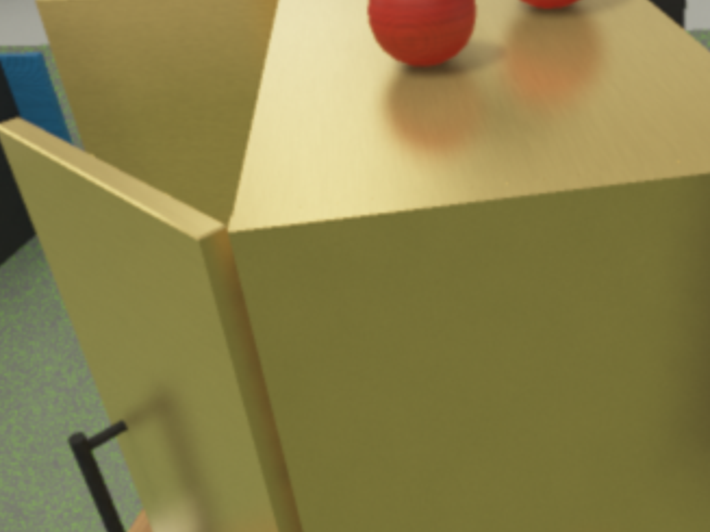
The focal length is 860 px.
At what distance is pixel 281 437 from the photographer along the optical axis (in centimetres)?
42.0

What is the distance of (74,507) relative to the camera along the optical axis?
7.252ft

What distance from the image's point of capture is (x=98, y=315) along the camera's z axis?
523 mm

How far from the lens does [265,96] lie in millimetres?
498

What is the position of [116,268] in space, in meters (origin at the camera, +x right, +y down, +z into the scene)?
(-0.120, 0.001, 0.460)

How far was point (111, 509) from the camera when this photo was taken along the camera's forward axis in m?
0.602

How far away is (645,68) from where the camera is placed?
0.466 meters

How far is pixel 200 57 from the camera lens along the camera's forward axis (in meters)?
0.777

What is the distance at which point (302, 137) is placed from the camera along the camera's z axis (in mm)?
440

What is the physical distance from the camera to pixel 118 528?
24.06 inches
